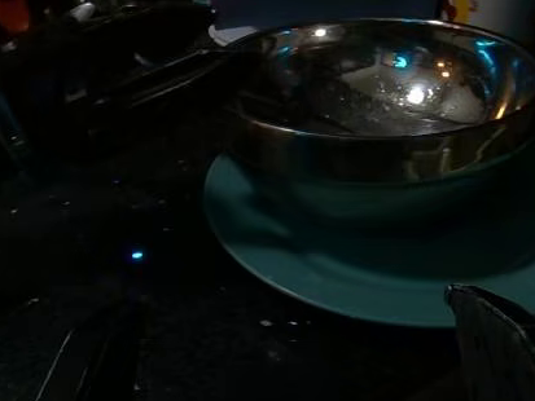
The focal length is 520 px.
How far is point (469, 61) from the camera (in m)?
0.280
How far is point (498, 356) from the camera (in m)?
0.087
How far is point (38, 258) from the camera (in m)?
0.304
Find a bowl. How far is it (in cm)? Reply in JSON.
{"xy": [373, 119], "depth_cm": 29.3}
